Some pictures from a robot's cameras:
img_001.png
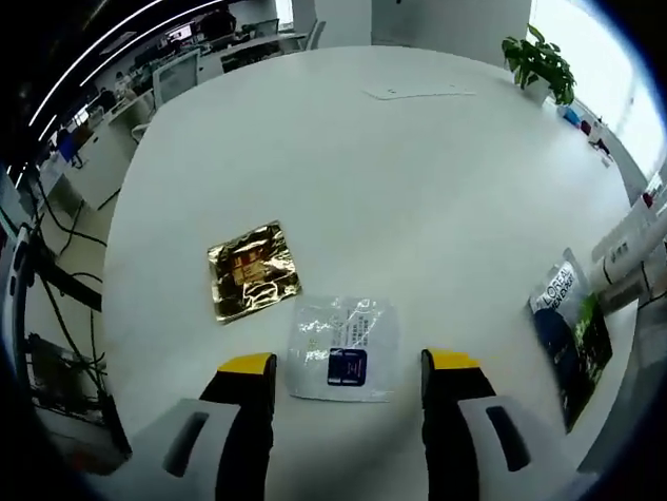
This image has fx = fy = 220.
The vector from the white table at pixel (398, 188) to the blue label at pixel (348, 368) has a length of 14.9 cm.
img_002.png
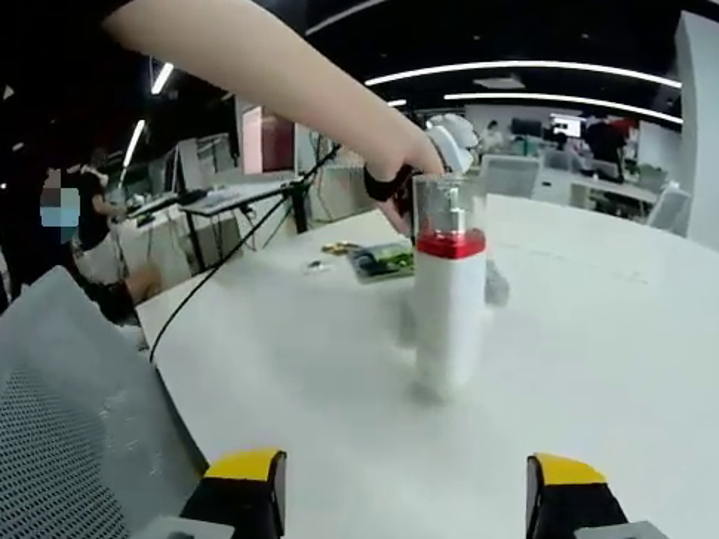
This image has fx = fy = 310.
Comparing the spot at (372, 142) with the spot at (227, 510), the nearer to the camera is the spot at (227, 510).
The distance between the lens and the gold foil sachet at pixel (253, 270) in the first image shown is 15.2 cm.
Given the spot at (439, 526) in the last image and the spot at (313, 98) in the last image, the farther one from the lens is the spot at (313, 98) in the last image.
